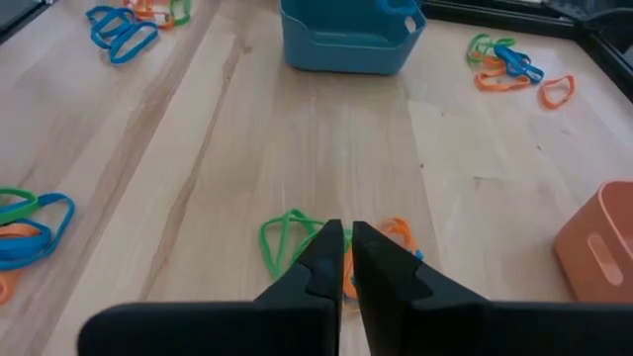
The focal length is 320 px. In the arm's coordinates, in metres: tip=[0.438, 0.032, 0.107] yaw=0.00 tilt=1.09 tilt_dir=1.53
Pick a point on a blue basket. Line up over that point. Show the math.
Blue basket: pixel (350, 36)
Going straight down, the gripper lands at: (318, 332)
Error right in the image ≈ 0.036 m
Error up in the image ≈ 0.346 m
Image right, in the arm's axes = (cos(yaw), sin(yaw)) = (cos(0.00), sin(0.00)) = (1.000, 0.000)
Image up, in the arm's axes = (-sin(yaw), cos(yaw)) = (0.000, 1.000)
Move = error right × image right + error up × image up = 0.036 × (1.000, 0.000) + 0.346 × (0.000, 1.000) = (0.036, 0.346) m
Goal = tip + move = (0.438, 0.032) + (0.036, 0.346) = (0.474, 0.378) m
Distance to move = √(0.036² + 0.346²) = 0.348 m
Lined up before moving (within 0.02 m)? 0.348 ≥ 0.02, so no
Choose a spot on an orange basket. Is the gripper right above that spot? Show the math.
Orange basket: pixel (594, 237)
Going straight down, the gripper lands at: (318, 332)
Error right in the image ≈ 0.175 m
Error up in the image ≈ 0.051 m
Image right, in the arm's axes = (cos(yaw), sin(yaw)) = (cos(0.00), sin(0.00)) = (1.000, 0.000)
Image up, in the arm's axes = (-sin(yaw), cos(yaw)) = (0.000, 1.000)
Move = error right × image right + error up × image up = 0.175 × (1.000, 0.000) + 0.051 × (0.000, 1.000) = (0.175, 0.051) m
Goal = tip + move = (0.438, 0.032) + (0.175, 0.051) = (0.613, 0.083) m
Distance to move = √(0.175² + 0.051²) = 0.182 m
Lined up (within 0.02 m)? 0.182 ≥ 0.02, so no
